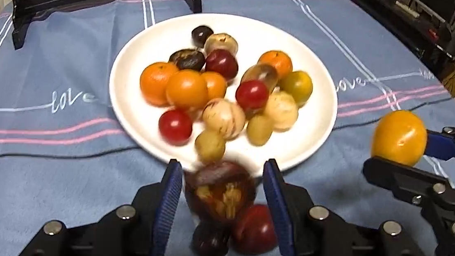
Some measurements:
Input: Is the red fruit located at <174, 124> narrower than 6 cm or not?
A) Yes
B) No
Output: A)
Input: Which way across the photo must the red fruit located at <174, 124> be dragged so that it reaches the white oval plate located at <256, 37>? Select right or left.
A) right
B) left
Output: A)
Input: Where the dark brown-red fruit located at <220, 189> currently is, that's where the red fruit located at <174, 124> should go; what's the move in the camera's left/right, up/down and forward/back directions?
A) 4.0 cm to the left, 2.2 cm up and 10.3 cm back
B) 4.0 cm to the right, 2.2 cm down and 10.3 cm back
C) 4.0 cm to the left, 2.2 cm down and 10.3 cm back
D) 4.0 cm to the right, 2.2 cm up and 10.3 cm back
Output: B)
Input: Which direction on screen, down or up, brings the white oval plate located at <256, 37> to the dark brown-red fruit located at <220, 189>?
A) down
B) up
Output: A)
